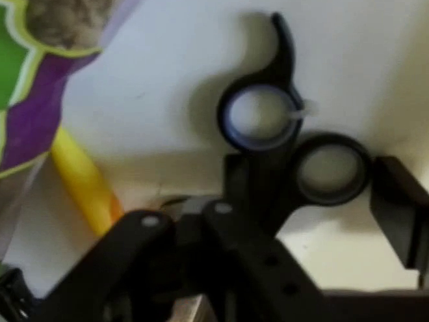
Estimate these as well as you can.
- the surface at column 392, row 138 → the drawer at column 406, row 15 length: 4.2cm
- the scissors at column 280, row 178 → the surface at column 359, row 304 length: 7.8cm
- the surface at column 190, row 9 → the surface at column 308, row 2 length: 3.6cm
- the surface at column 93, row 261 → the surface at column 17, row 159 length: 4.6cm
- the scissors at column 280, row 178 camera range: 16.9cm
